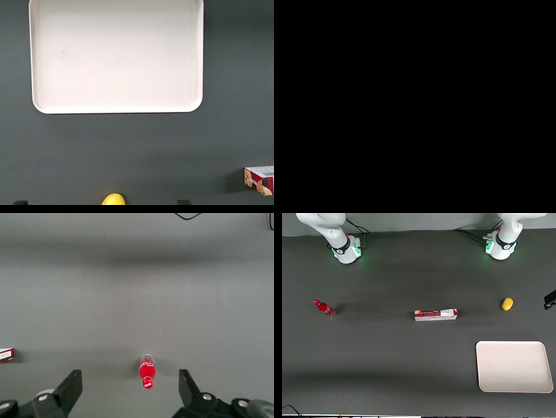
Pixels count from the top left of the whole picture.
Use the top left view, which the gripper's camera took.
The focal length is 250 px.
Prompt: What's the distance from my viewpoint to point [160, 16]?
A) 105.0 centimetres
B) 56.2 centimetres
Response: B)

Prompt: Distance of point [252, 193] from the lens?
A) 34.6 centimetres
B) 169.0 centimetres
C) 58.7 centimetres
D) 99.6 centimetres
Response: C)

Prompt: So how far away from us is point [164, 95] in this picture?
A) 56.6 centimetres
B) 601.6 centimetres
C) 273.6 centimetres
D) 124.5 centimetres
Response: A)

Prompt: Range to point [141, 66]?
A) 85.0 centimetres
B) 37.1 centimetres
C) 56.1 centimetres
D) 24.5 centimetres
Response: C)

Prompt: How far back from the lens is point [114, 38]?
A) 55.6 centimetres
B) 114.5 centimetres
Response: A)

